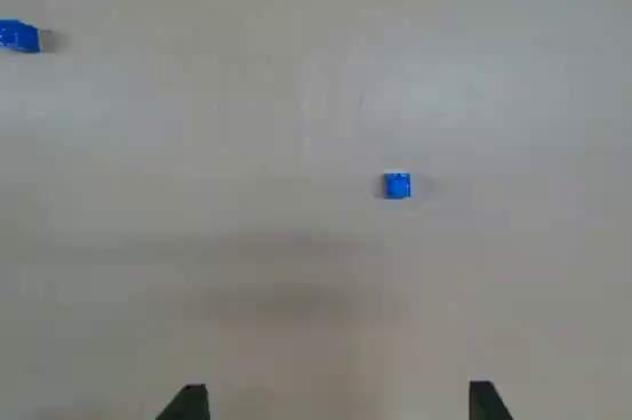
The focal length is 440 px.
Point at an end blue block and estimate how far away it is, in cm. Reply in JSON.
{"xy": [29, 40], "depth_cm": 57.2}
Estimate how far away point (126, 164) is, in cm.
61.5
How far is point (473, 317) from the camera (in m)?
0.652
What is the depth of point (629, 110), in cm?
60.0
